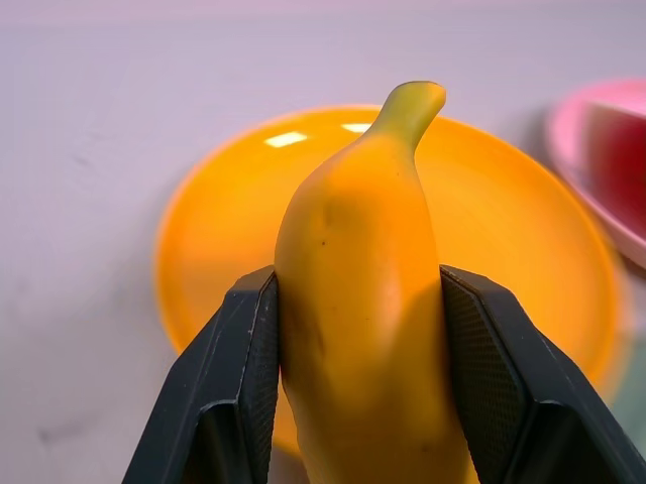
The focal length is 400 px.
[request] Find the depth of the point at column 462, row 352.
[reply] 3.2 inches
[request] How far is the point at column 217, row 321 away from the point at column 462, row 352?
[reply] 1.9 inches
[request] Depth reading at the point at column 358, row 385?
[reply] 3.1 inches
[request] distance from camera to the point at column 478, row 370?
[reply] 2.8 inches
